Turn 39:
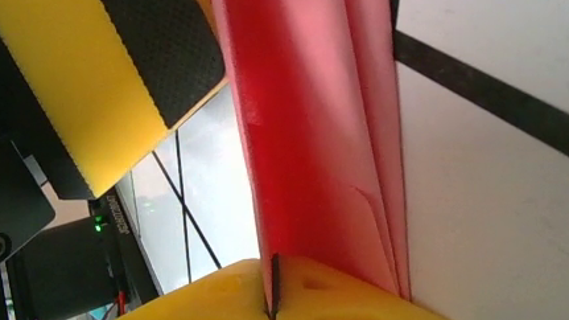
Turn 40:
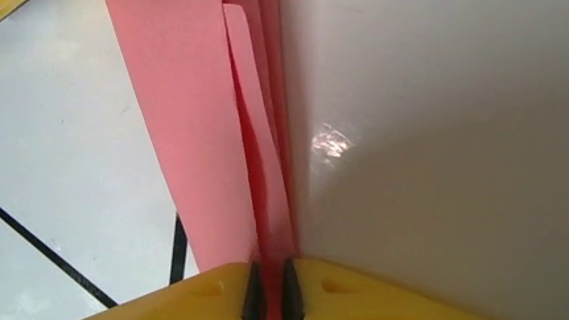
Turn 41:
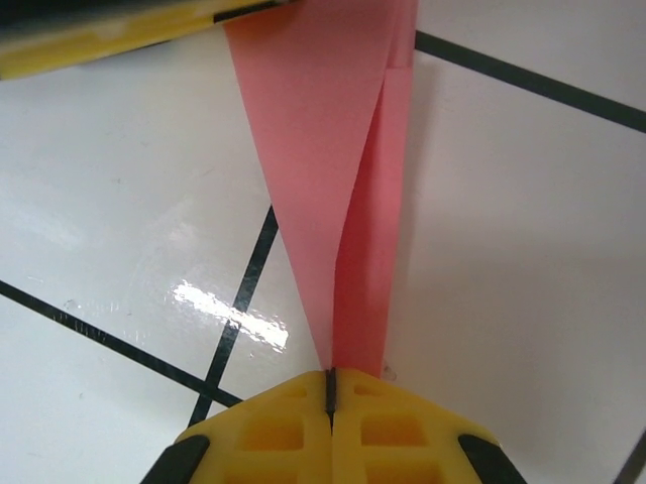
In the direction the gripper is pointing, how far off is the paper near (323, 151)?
2.0 centimetres
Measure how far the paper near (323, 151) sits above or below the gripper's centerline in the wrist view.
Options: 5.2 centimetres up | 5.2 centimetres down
5.2 centimetres up
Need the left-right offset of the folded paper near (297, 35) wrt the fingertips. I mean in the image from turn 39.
0.3 centimetres to the right
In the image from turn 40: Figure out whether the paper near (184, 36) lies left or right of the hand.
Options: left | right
left
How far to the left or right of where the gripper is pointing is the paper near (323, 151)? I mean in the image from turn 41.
0.2 centimetres to the left
